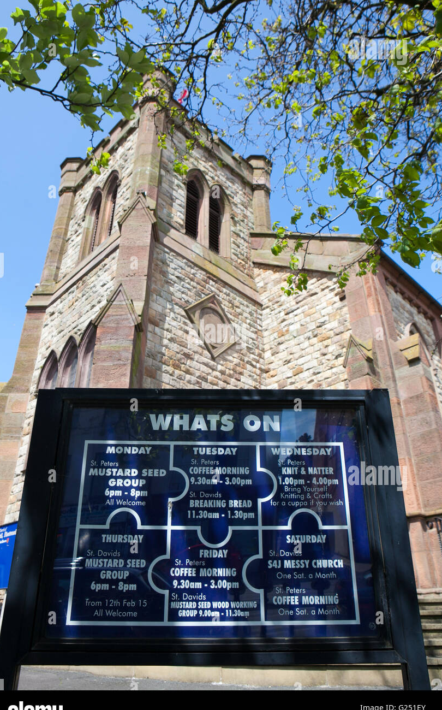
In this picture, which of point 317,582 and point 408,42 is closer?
point 317,582

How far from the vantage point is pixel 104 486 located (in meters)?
2.42

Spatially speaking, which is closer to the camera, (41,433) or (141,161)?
(41,433)

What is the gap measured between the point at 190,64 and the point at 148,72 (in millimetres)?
3358

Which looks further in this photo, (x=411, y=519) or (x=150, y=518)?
(x=411, y=519)

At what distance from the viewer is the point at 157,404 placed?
253 centimetres

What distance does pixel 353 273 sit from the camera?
10.9 metres

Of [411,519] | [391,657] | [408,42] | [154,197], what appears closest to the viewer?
[391,657]

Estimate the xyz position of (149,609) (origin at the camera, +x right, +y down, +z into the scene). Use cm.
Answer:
(-32, 114, 219)

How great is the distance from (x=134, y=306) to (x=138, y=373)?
4.39 ft

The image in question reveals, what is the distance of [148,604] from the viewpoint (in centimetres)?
220

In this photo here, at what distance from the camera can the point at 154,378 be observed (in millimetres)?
9336

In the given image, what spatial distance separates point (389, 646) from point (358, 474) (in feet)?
2.47

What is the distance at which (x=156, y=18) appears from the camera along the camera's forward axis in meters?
6.75

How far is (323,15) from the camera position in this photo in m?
7.01

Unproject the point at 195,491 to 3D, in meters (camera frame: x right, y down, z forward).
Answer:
(-0.13, 0.68, 2.41)

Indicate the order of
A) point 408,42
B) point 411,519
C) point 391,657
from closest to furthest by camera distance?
1. point 391,657
2. point 408,42
3. point 411,519

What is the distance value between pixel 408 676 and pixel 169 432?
1.51 metres

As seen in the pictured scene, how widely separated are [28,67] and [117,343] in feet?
16.3

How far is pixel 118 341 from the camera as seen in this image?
8198 millimetres

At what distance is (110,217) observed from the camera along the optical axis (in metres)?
13.3

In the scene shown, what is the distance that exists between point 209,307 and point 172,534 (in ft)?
31.7

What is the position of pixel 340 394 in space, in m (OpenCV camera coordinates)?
(0.63, 0.21, 2.59)
